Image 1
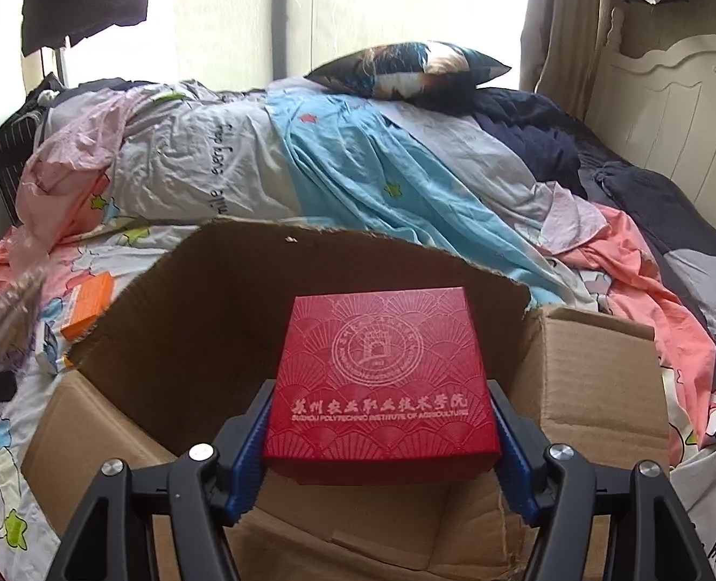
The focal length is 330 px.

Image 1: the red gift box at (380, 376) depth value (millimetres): 100
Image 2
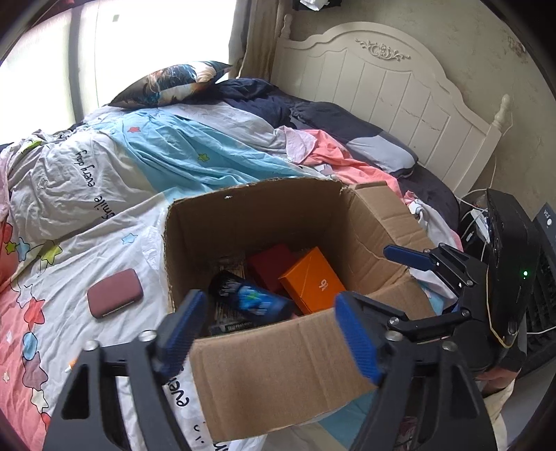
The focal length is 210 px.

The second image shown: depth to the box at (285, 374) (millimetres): 128
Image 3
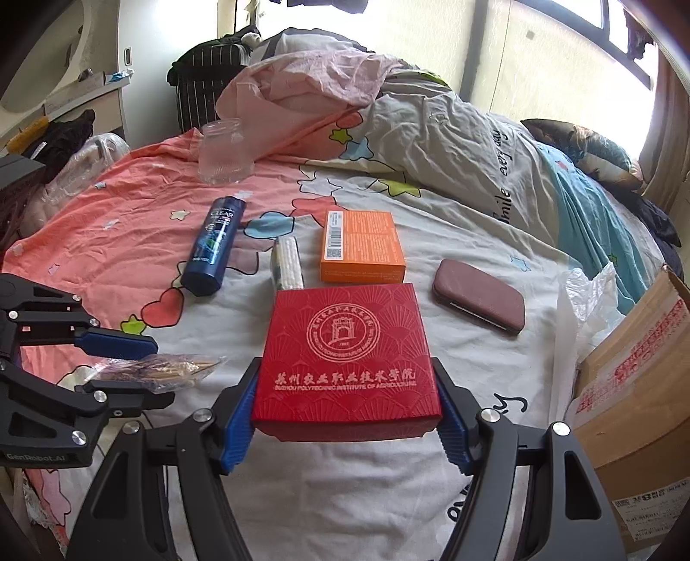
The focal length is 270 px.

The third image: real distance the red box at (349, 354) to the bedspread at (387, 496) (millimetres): 107
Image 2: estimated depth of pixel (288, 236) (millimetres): 348
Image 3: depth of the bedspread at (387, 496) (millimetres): 127
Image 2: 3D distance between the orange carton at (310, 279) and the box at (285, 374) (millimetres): 174
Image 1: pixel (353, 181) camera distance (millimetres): 507
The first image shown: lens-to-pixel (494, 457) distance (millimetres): 79
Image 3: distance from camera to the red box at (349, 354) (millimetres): 101
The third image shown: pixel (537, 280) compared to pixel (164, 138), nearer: pixel (537, 280)
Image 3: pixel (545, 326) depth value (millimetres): 228
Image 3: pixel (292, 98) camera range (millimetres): 378
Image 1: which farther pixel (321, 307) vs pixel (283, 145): pixel (283, 145)
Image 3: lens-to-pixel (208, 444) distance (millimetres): 64
